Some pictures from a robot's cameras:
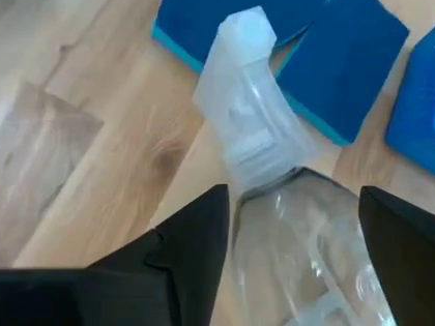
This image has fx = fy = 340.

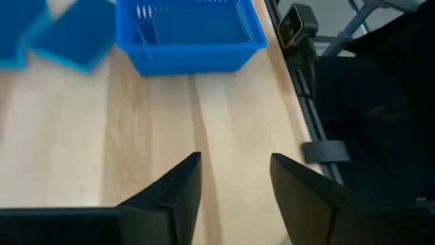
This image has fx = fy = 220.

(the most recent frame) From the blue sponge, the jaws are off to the right as seen in the photo.
